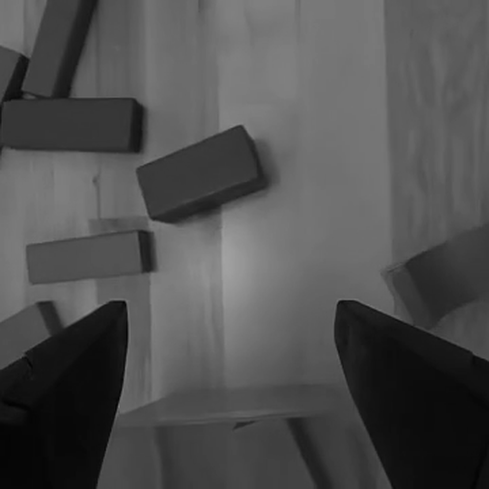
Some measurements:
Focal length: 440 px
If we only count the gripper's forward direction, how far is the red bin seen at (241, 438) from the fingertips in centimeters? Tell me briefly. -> Approximately 8.2 cm.
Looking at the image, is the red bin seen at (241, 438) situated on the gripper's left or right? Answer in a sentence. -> The answer is right.
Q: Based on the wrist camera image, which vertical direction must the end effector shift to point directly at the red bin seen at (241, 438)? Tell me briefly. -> Should be down.
